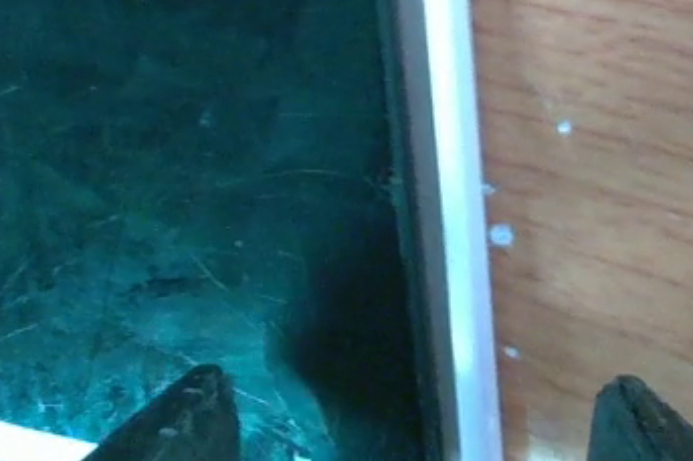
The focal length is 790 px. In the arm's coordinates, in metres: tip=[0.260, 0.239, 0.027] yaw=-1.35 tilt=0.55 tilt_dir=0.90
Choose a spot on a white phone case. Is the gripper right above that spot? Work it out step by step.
White phone case: pixel (449, 55)
Spot straight below the gripper: (434, 385)
Gap right in the image ≈ 0.001 m
Gap up in the image ≈ 0.042 m
Image right, in the arm's axes = (cos(yaw), sin(yaw)) = (cos(-1.35), sin(-1.35)) = (0.219, -0.976)
Image up, in the arm's axes = (-sin(yaw), cos(yaw)) = (0.976, 0.219)
Move = gap right × image right + gap up × image up = 0.001 × (0.219, -0.976) + 0.042 × (0.976, 0.219) = (0.041, 0.008) m
Target = tip + move = (0.260, 0.239) + (0.041, 0.008) = (0.301, 0.247) m
Distance to move = √(0.041² + 0.008²) = 0.042 m
Lined up (within 0.02 m)? 0.042 ≥ 0.02, so no
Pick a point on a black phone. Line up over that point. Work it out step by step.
Black phone: pixel (166, 156)
Spot straight below the gripper: (434, 385)
Gap right in the image ≈ -0.038 m
Gap up in the image ≈ 0.029 m
Image right, in the arm's axes = (cos(yaw), sin(yaw)) = (cos(-1.35), sin(-1.35)) = (0.219, -0.976)
Image up, in the arm's axes = (-sin(yaw), cos(yaw)) = (0.976, 0.219)
Move = gap right × image right + gap up × image up = -0.038 × (0.219, -0.976) + 0.029 × (0.976, 0.219) = (0.020, 0.043) m
Target = tip + move = (0.260, 0.239) + (0.020, 0.043) = (0.280, 0.282) m
Distance to move = √(0.020² + 0.043²) = 0.047 m
Lined up before the move (within 0.02 m)? 0.047 ≥ 0.02, so no
